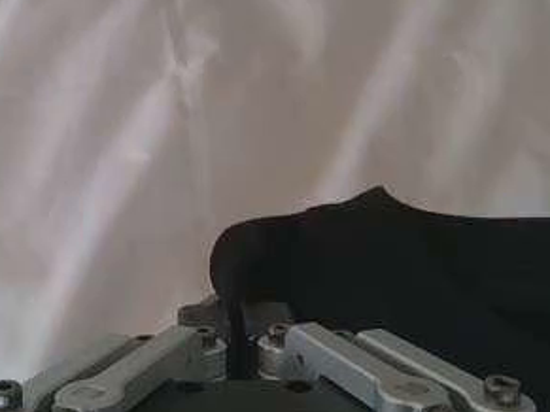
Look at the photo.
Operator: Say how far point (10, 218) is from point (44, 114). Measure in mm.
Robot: 90
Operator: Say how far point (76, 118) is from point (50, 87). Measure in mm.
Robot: 38
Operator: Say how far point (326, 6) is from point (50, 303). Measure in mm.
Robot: 347
